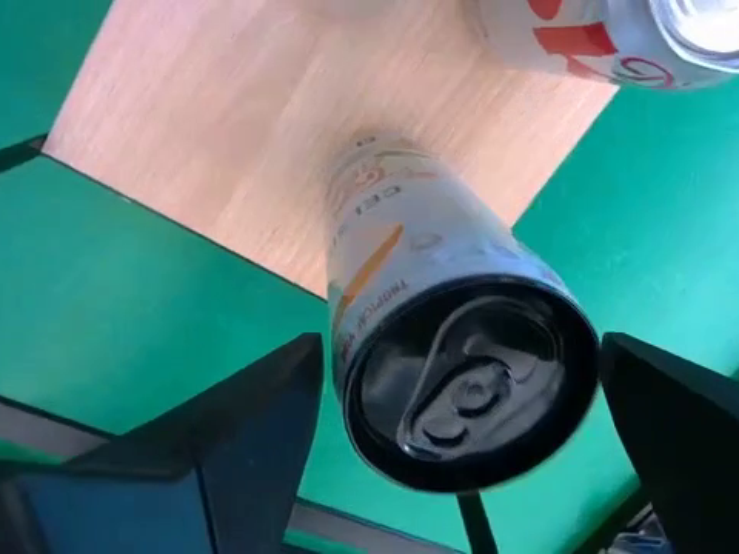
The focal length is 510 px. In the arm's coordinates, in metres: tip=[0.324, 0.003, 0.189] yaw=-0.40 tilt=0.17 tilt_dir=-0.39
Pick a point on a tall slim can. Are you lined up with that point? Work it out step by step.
Tall slim can: at (430, 325)
Spot straight below the gripper: (476, 364)
Error right in the image ≈ -0.012 m
Error up in the image ≈ 0.013 m
Image right, in the arm's axes = (cos(yaw), sin(yaw)) = (cos(-0.40), sin(-0.40)) = (0.921, -0.389)
Image up, in the arm's axes = (-sin(yaw), cos(yaw)) = (0.389, 0.921)
Move = error right × image right + error up × image up = -0.012 × (0.921, -0.389) + 0.013 × (0.389, 0.921) = (-0.006, 0.017) m
New position = tip + move = (0.324, 0.003) + (-0.006, 0.017) = (0.318, 0.020) m
Distance to move = √((-0.006)² + 0.017²) = 0.018 m
Lined up (within 0.02 m)? 0.018 < 0.02, so yes
